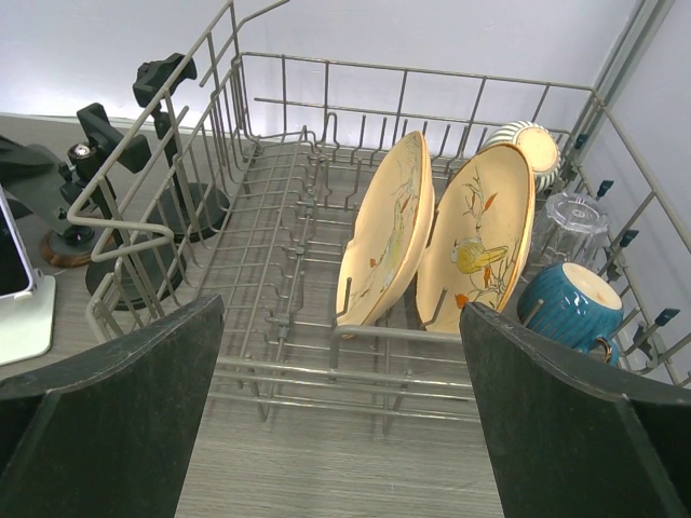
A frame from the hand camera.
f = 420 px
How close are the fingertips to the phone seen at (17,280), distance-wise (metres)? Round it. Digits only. 0.42
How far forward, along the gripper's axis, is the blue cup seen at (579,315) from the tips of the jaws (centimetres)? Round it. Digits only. 12
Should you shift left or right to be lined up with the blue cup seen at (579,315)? right
